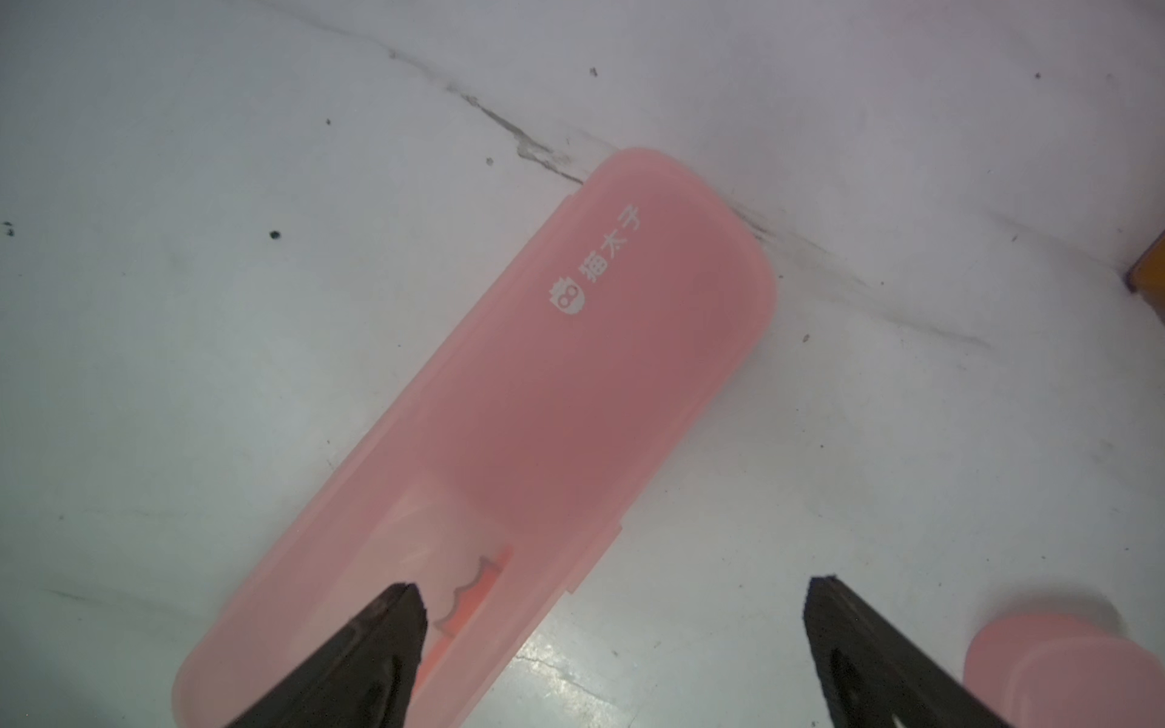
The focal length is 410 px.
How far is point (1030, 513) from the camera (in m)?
0.17
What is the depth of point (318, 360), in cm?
13.1
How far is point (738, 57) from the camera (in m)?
0.15
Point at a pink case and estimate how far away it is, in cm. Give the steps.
Location: (505, 411)
Endpoints: (388, 410), (585, 577)
Apparent size = sqrt((585 - 388)**2 + (577 - 410)**2) = 258 px
Physical size ~ 8.5 cm
Distance = focal length * physical size / apparent size = 410 * 8.5 / 258 = 13.5 cm
